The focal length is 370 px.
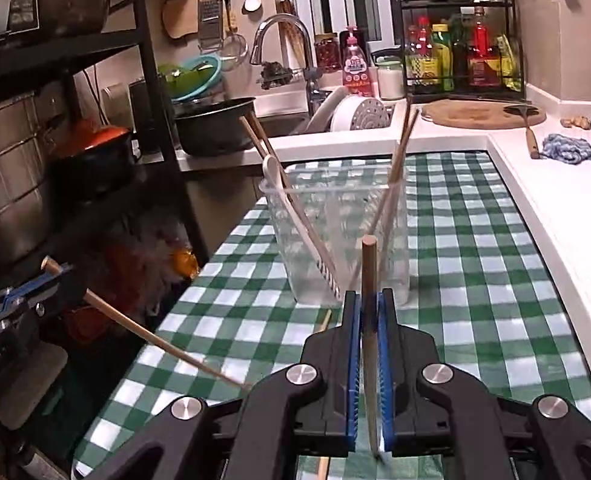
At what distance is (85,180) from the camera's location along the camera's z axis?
789 mm

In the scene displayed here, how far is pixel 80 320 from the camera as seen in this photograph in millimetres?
744

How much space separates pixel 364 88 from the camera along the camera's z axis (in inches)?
48.69

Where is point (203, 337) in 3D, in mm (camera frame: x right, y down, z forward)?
(-115, 117, 432)

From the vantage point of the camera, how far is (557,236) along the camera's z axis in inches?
14.09

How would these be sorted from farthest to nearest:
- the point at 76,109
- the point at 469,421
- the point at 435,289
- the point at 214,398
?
the point at 76,109, the point at 435,289, the point at 214,398, the point at 469,421

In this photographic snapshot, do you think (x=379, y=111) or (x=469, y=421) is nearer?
(x=469, y=421)

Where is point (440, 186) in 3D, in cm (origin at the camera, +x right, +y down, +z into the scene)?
(27.2, -10.0, 66.0)

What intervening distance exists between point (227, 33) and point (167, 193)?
76.0 cm

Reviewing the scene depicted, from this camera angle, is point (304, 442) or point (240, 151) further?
point (240, 151)

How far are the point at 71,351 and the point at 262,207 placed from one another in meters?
0.544

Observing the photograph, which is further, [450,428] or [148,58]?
[148,58]

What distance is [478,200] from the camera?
584mm

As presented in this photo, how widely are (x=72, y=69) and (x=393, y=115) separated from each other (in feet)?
3.292

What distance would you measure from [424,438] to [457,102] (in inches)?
43.22

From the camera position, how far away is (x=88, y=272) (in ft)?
2.612

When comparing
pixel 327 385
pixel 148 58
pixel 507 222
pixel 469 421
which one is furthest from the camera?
pixel 148 58

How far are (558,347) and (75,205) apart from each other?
971 millimetres

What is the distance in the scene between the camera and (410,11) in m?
1.058

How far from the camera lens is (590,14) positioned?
56.2 centimetres

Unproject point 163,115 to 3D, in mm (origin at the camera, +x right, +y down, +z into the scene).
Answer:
(-365, -320, 914)

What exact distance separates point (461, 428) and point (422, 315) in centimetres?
34.8

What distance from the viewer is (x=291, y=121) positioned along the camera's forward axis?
123.8cm
